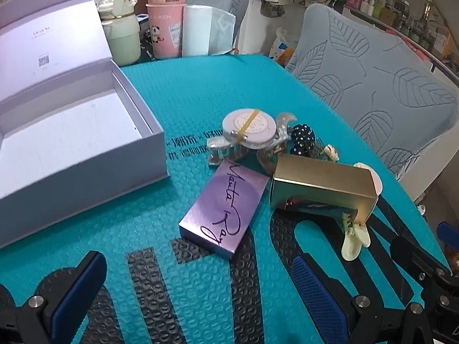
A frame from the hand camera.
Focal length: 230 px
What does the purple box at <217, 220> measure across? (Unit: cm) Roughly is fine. 5 cm
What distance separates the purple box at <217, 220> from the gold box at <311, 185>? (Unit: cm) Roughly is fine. 9 cm
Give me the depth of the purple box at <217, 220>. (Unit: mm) 183 mm
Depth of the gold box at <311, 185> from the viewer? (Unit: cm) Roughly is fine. 17 cm
